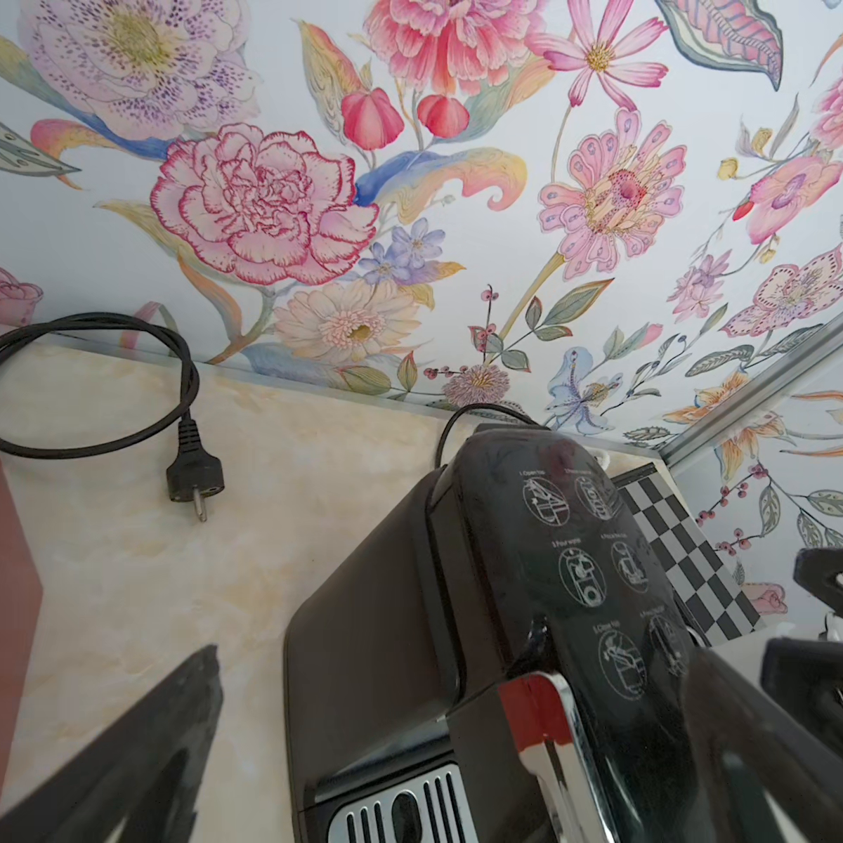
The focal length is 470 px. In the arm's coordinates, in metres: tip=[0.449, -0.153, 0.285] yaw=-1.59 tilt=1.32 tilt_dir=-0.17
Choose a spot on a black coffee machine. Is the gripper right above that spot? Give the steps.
Black coffee machine: at (487, 648)
Where the gripper would land: (193, 841)
Offset right in the picture ≈ 0.052 m
Offset up in the picture ≈ 0.037 m
Picture right, in the arm's axes = (cos(yaw), sin(yaw)) = (cos(-1.59), sin(-1.59)) = (-0.019, -1.000)
Picture up, in the arm's axes = (-sin(yaw), cos(yaw)) = (1.000, -0.019)
Move = offset right × picture right + offset up × picture up = 0.052 × (-0.019, -1.000) + 0.037 × (1.000, -0.019) = (0.036, -0.053) m
New position = tip + move = (0.449, -0.153) + (0.036, -0.053) = (0.485, -0.206) m
Length of the move = √(0.036² + (-0.053)²) = 0.064 m
Lined up (within 0.02 m)? 0.064 ≥ 0.02, so no
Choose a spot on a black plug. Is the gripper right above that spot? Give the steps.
Black plug: at (197, 469)
Where the gripper would land: (193, 841)
Offset right in the picture ≈ -0.076 m
Offset up in the picture ≈ 0.186 m
Picture right, in the arm's axes = (cos(yaw), sin(yaw)) = (cos(-1.59), sin(-1.59)) = (-0.019, -1.000)
Picture up, in the arm's axes = (-sin(yaw), cos(yaw)) = (1.000, -0.019)
Move = offset right × picture right + offset up × picture up = -0.076 × (-0.019, -1.000) + 0.186 × (1.000, -0.019) = (0.187, 0.072) m
New position = tip + move = (0.449, -0.153) + (0.187, 0.072) = (0.636, -0.081) m
Length of the move = √(0.187² + 0.072²) = 0.200 m
Lined up (within 0.02 m)? 0.200 ≥ 0.02, so no
